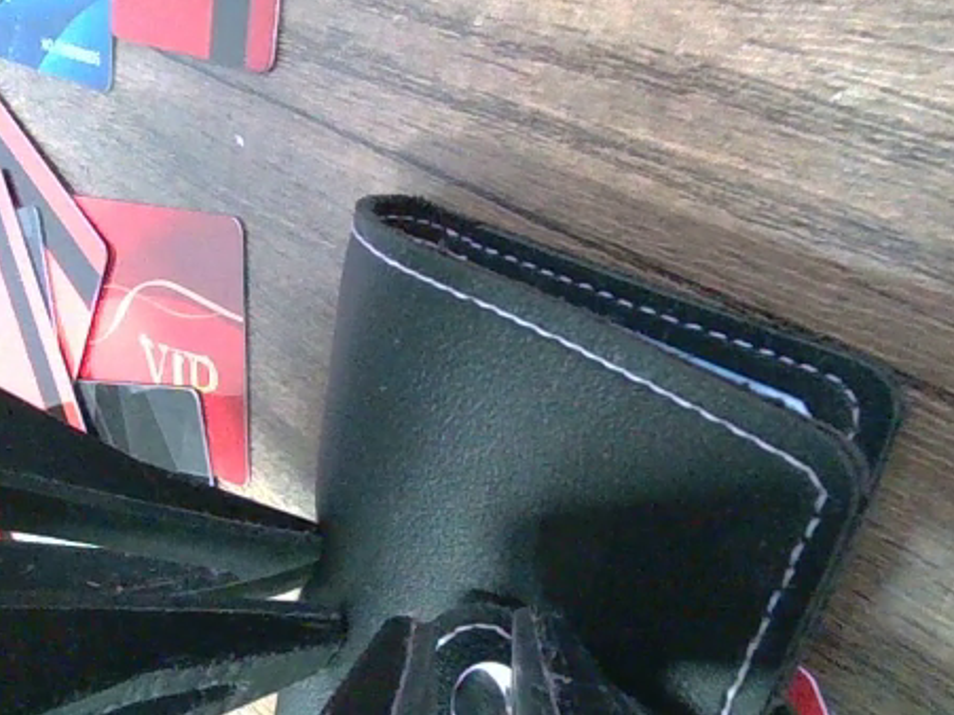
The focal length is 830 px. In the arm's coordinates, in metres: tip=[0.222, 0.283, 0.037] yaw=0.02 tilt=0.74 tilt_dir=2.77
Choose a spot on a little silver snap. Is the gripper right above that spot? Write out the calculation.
Little silver snap: pixel (479, 703)
Spot straight below the gripper: (502, 647)
Gap right in the picture ≈ -0.004 m
Gap up in the picture ≈ -0.009 m
Picture right, in the arm's axes = (cos(yaw), sin(yaw)) = (cos(0.02), sin(0.02)) = (1.000, 0.020)
Picture up, in the arm's axes = (-sin(yaw), cos(yaw)) = (-0.020, 1.000)
Move = gap right × picture right + gap up × picture up = -0.004 × (1.000, 0.020) + (-0.009) × (-0.020, 1.000) = (-0.004, -0.009) m
Target = tip + move = (0.222, 0.283) + (-0.004, -0.009) = (0.218, 0.274) m
Length of the move = √((-0.004)² + (-0.009)²) = 0.010 m
Lined up (within 0.02 m)? 0.010 < 0.02, so yes
